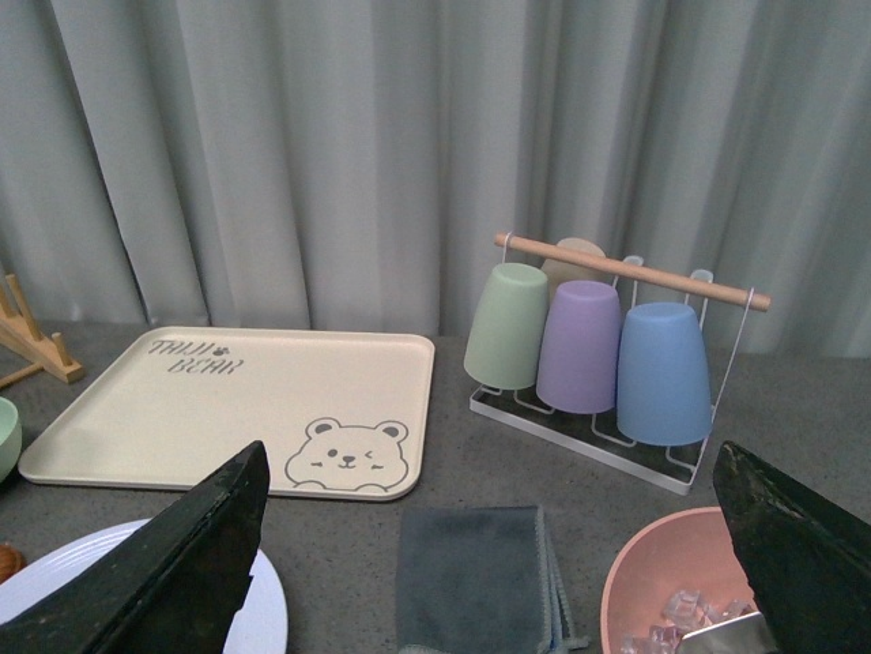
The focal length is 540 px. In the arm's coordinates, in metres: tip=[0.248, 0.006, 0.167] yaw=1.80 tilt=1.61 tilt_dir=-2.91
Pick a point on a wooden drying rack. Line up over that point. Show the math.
Wooden drying rack: at (732, 296)
Where the gripper would land: below the picture
Gap right in the picture ≈ 0.235 m
Gap up in the picture ≈ 0.332 m
Picture right, in the arm's axes = (cos(yaw), sin(yaw)) = (cos(1.80), sin(1.80)) = (-0.227, 0.974)
Picture up, in the arm's axes = (-sin(yaw), cos(yaw)) = (-0.974, -0.227)
Move = gap right × picture right + gap up × picture up = 0.235 × (-0.227, 0.974) + 0.332 × (-0.974, -0.227) = (-0.377, 0.154) m
Target = tip + move = (0.248, 0.006) + (-0.377, 0.154) = (-0.129, 0.160) m
Distance to move = √((-0.377)² + 0.154²) = 0.407 m
Already lined up (within 0.02 m)? 0.407 ≥ 0.02, so no
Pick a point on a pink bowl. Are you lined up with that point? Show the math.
Pink bowl: at (678, 552)
Where the gripper would land: below the picture
Gap right in the picture ≈ 0.146 m
Gap up in the picture ≈ 0.168 m
Picture right, in the arm's axes = (cos(yaw), sin(yaw)) = (cos(1.80), sin(1.80)) = (-0.227, 0.974)
Picture up, in the arm's axes = (-sin(yaw), cos(yaw)) = (-0.974, -0.227)
Move = gap right × picture right + gap up × picture up = 0.146 × (-0.227, 0.974) + 0.168 × (-0.974, -0.227) = (-0.197, 0.104) m
Target = tip + move = (0.248, 0.006) + (-0.197, 0.104) = (0.051, 0.110) m
Distance to move = √((-0.197)² + 0.104²) = 0.223 m
Lined up (within 0.02 m)? 0.223 ≥ 0.02, so no
